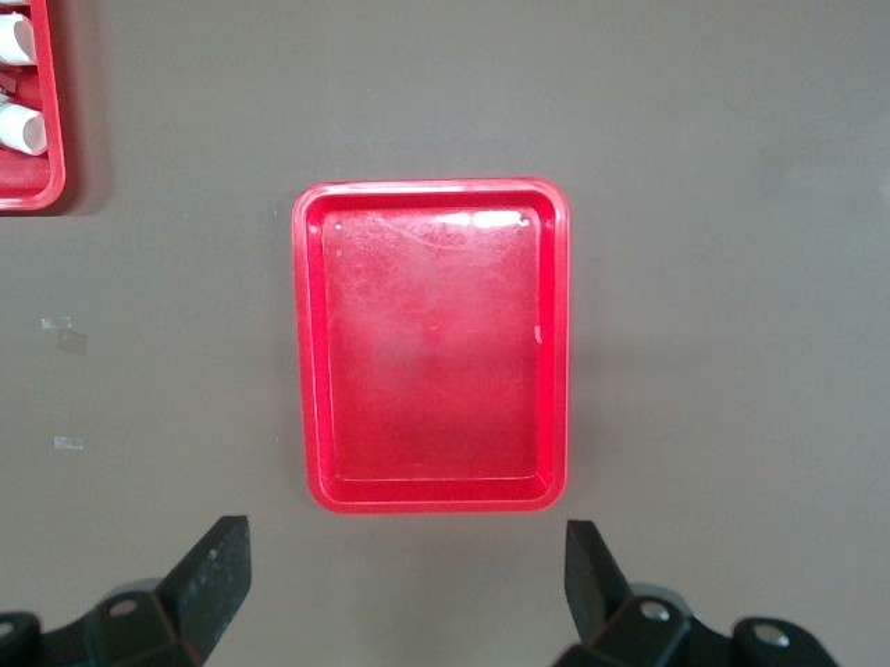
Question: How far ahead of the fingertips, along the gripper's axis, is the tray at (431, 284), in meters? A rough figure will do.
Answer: 0.40 meters

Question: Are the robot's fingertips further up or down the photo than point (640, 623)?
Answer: up

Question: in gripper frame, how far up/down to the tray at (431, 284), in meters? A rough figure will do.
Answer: up 0.07 meters

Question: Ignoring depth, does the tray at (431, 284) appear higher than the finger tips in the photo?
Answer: yes

